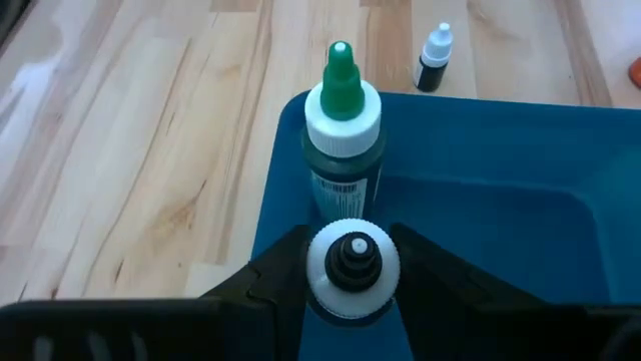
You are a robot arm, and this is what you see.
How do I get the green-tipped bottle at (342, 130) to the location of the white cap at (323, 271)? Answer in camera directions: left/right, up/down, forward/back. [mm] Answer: left by 6, down by 41 and back by 21
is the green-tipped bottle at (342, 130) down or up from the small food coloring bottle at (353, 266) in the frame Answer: up
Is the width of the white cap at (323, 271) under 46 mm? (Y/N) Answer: Y.
